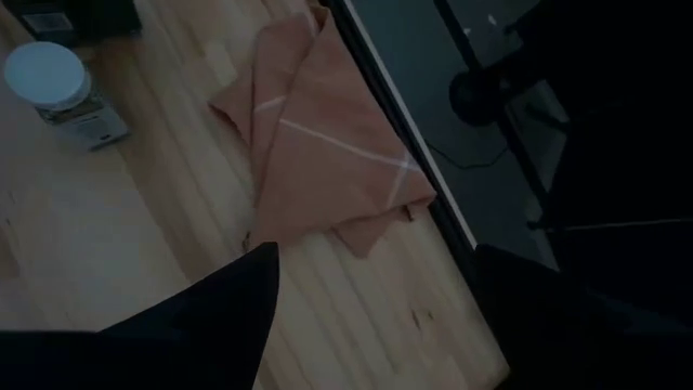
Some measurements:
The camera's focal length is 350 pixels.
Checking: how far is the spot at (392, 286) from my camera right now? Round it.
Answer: It's about 16 inches away.
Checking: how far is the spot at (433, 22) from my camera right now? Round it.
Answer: It's about 61 inches away.
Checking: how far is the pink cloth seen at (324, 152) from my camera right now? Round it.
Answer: It's about 15 inches away.
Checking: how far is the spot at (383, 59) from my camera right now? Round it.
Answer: It's about 57 inches away.
